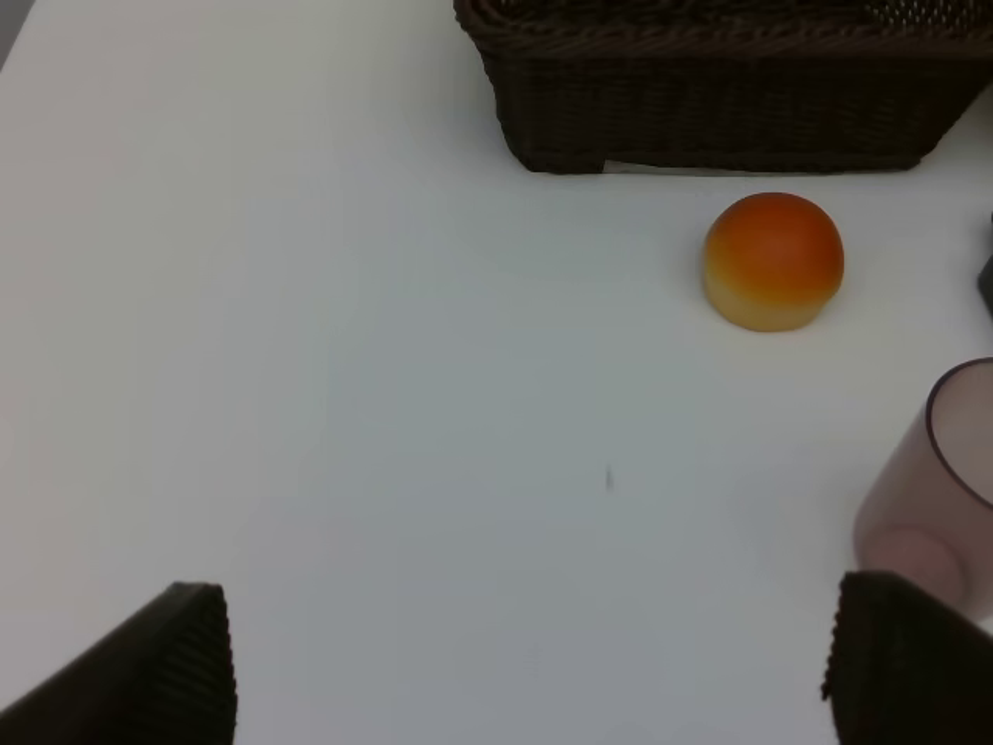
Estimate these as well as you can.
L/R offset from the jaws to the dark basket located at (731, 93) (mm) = 110 to the right
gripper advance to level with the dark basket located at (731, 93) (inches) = 14.9
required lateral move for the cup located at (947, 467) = right
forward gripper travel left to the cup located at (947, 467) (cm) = 16.3
